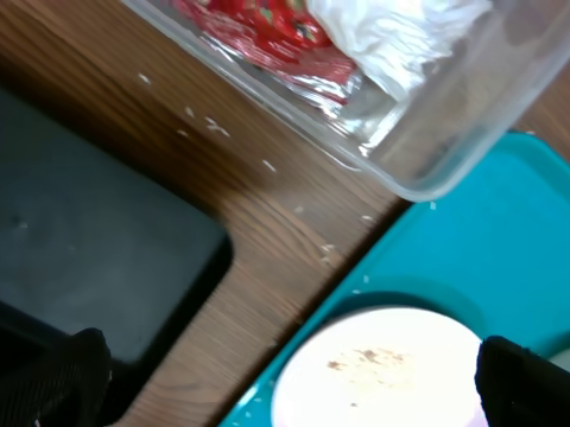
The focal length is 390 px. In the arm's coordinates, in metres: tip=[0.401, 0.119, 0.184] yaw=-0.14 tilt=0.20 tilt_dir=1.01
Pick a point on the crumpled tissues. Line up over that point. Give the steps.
Crumpled tissues: pixel (406, 34)
Where the gripper would land: (270, 190)
Error right in the image ≈ 0.077 m
Error up in the image ≈ 0.099 m
Image right, in the arm's axes = (cos(yaw), sin(yaw)) = (cos(-0.14), sin(-0.14)) = (0.990, -0.140)
Image up, in the arm's axes = (-sin(yaw), cos(yaw)) = (0.140, 0.990)
Move = error right × image right + error up × image up = 0.077 × (0.990, -0.140) + 0.099 × (0.140, 0.990) = (0.090, 0.087) m
Target = tip + move = (0.401, 0.119) + (0.090, 0.087) = (0.491, 0.206) m
Distance to move = √(0.090² + 0.087²) = 0.125 m
Lined up to begin with (within 0.02 m)? 0.125 ≥ 0.02, so no
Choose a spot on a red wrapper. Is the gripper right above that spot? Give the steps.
Red wrapper: pixel (258, 27)
Where the gripper would land: (270, 190)
Error right in the image ≈ -0.007 m
Error up in the image ≈ 0.102 m
Image right, in the arm's axes = (cos(yaw), sin(yaw)) = (cos(-0.14), sin(-0.14)) = (0.990, -0.140)
Image up, in the arm's axes = (-sin(yaw), cos(yaw)) = (0.140, 0.990)
Move = error right × image right + error up × image up = -0.007 × (0.990, -0.140) + 0.102 × (0.140, 0.990) = (0.007, 0.102) m
Target = tip + move = (0.401, 0.119) + (0.007, 0.102) = (0.408, 0.221) m
Distance to move = √(0.007² + 0.102²) = 0.102 m
Lined up (within 0.02 m)? 0.102 ≥ 0.02, so no
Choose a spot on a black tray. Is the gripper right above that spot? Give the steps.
Black tray: pixel (20, 225)
Where the gripper would land: (270, 190)
Error right in the image ≈ -0.177 m
Error up in the image ≈ -0.024 m
Image right, in the arm's axes = (cos(yaw), sin(yaw)) = (cos(-0.14), sin(-0.14)) = (0.990, -0.140)
Image up, in the arm's axes = (-sin(yaw), cos(yaw)) = (0.140, 0.990)
Move = error right × image right + error up × image up = -0.177 × (0.990, -0.140) + (-0.024) × (0.140, 0.990) = (-0.179, 0.001) m
Target = tip + move = (0.401, 0.119) + (-0.179, 0.001) = (0.222, 0.120) m
Distance to move = √((-0.179)² + 0.001²) = 0.179 m
Lined up (within 0.02 m)? 0.179 ≥ 0.02, so no
